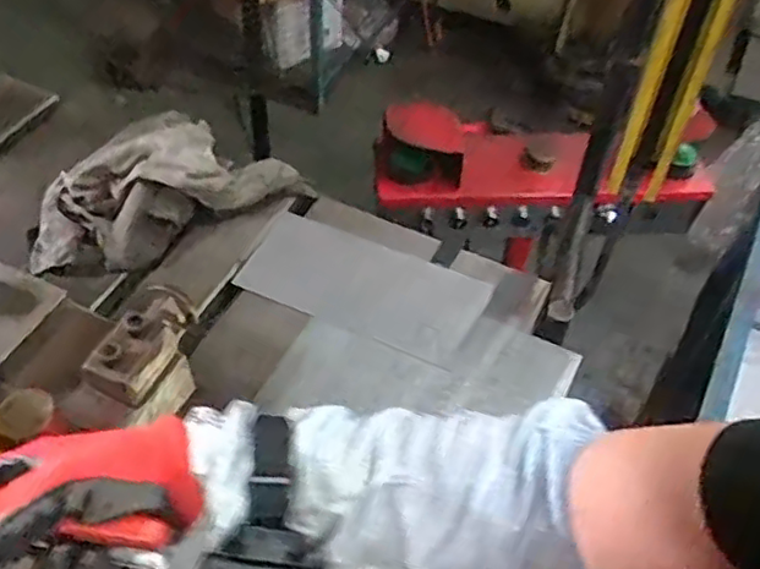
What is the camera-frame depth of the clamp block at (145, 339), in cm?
57.6
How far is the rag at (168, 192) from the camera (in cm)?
86.3
